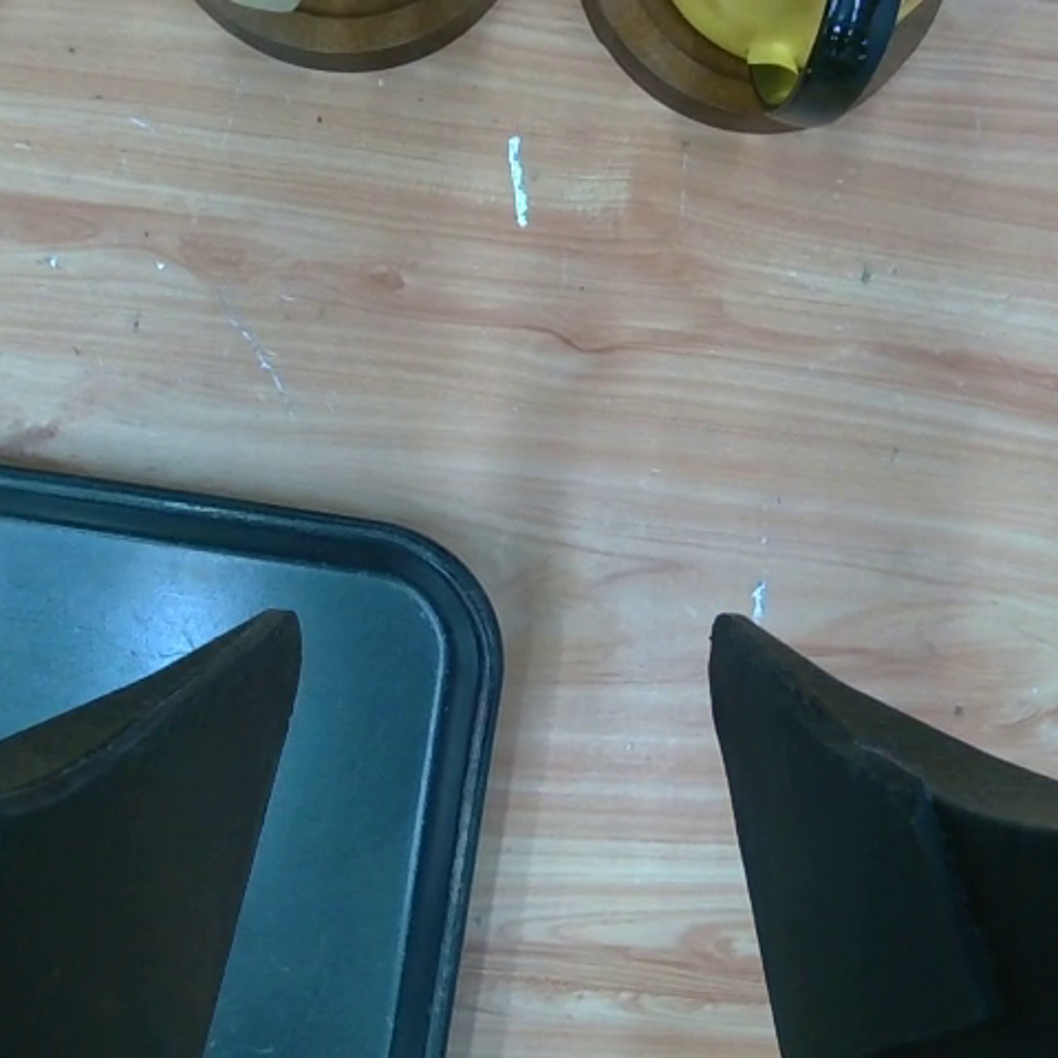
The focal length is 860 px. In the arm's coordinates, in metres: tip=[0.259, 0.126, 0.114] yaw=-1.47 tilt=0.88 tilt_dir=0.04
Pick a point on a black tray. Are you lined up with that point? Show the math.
Black tray: pixel (7, 596)
Going straight down, the gripper lands at: (489, 602)
Error right in the picture: about -0.134 m
Error up in the picture: about -0.001 m
Picture right, in the arm's axes = (cos(yaw), sin(yaw)) = (cos(-1.47), sin(-1.47)) = (0.101, -0.995)
Picture up, in the arm's axes = (-sin(yaw), cos(yaw)) = (0.995, 0.101)
Move = error right * picture right + error up * picture up = -0.134 * (0.101, -0.995) + (-0.001) * (0.995, 0.101) = (-0.015, 0.133) m
Target = tip + move = (0.259, 0.126) + (-0.015, 0.133) = (0.244, 0.259) m
Distance to move = sqrt((-0.015)^2 + 0.133^2) = 0.134 m
Lined up (within 0.02 m)? 0.134 >= 0.02, so no
